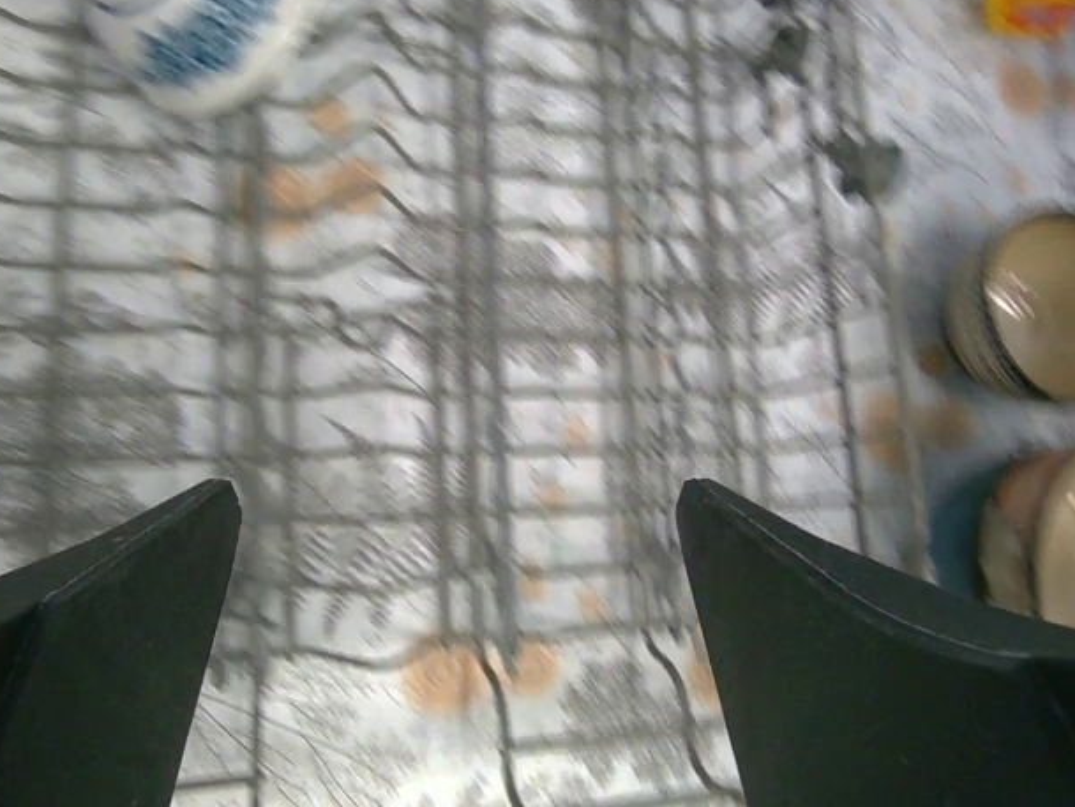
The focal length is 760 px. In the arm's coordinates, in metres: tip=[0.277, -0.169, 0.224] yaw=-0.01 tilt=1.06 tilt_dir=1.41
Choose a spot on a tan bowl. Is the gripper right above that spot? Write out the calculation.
Tan bowl: at (1044, 295)
Where the gripper would land: (349, 504)
Error right in the picture ≈ 0.391 m
Error up in the picture ≈ 0.119 m
Picture right, in the arm's axes = (cos(yaw), sin(yaw)) = (cos(-0.01), sin(-0.01)) = (1.000, -0.010)
Picture up, in the arm's axes = (-sin(yaw), cos(yaw)) = (0.010, 1.000)
Move = error right × picture right + error up × picture up = 0.391 × (1.000, -0.010) + 0.119 × (0.010, 1.000) = (0.392, 0.115) m
New position = tip + move = (0.277, -0.169) + (0.392, 0.115) = (0.669, -0.054) m
Length of the move = √(0.392² + 0.115²) = 0.409 m
Lined up (within 0.02 m)? 0.409 ≥ 0.02, so no
